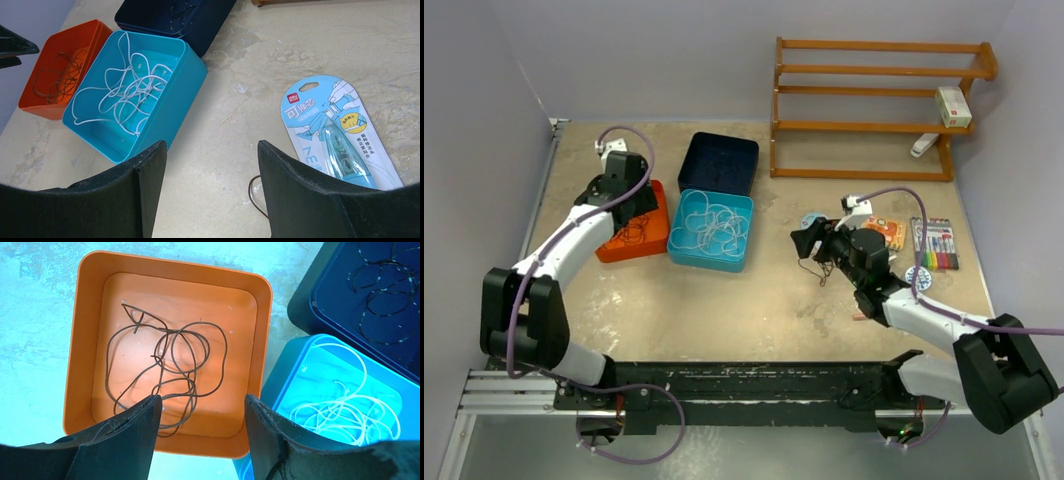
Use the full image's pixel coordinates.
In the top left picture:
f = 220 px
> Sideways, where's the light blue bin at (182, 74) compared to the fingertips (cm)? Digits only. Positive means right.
-3.9
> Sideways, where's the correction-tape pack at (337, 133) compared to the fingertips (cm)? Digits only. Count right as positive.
+12.0
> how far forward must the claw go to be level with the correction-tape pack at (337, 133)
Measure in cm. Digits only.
3.8
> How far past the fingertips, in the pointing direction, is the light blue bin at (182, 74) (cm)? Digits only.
14.4
